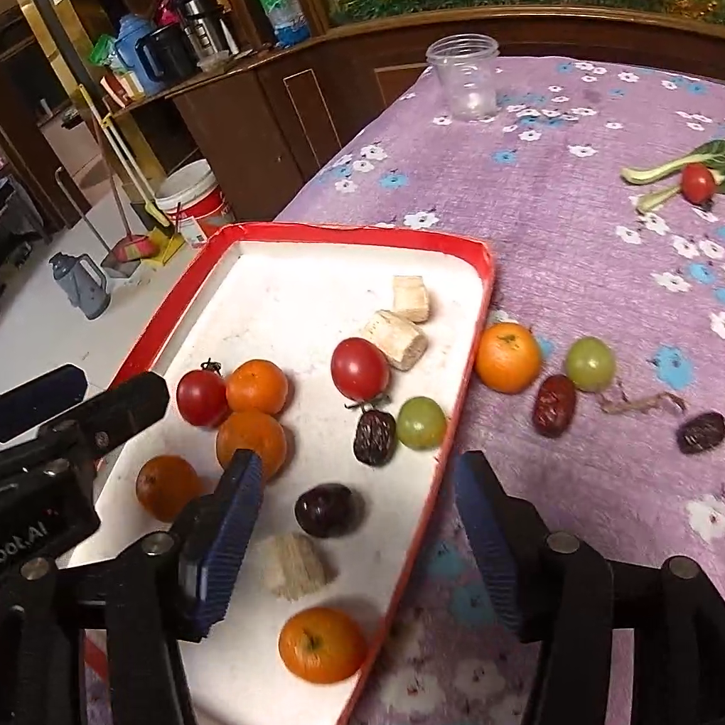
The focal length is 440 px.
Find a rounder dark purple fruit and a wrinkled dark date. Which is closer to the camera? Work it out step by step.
Rounder dark purple fruit: pixel (328, 509), depth ≈ 17.9 cm
Wrinkled dark date: pixel (374, 437), depth ≈ 20.4 cm
Depths: 17.9 < 20.4
Closer: rounder dark purple fruit
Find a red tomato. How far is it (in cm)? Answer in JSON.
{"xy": [698, 183], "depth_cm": 24.3}
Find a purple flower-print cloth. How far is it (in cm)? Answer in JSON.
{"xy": [664, 497], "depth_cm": 15.6}
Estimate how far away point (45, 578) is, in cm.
6.1
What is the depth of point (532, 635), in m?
0.06
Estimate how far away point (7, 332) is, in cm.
225.8
